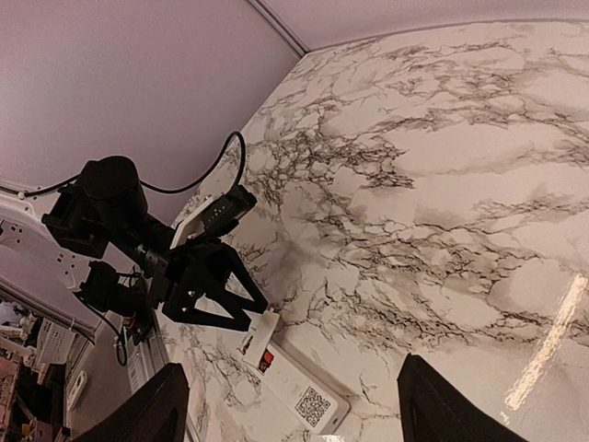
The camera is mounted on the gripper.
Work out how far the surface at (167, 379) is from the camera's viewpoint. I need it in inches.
3.1 inches.
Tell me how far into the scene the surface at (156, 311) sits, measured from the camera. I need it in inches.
22.0 inches.
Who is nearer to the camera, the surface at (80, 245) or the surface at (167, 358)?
The surface at (80, 245).
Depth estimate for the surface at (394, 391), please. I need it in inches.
8.4 inches.
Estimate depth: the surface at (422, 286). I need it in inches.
9.8 inches.
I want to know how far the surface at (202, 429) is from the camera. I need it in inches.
12.5 inches.
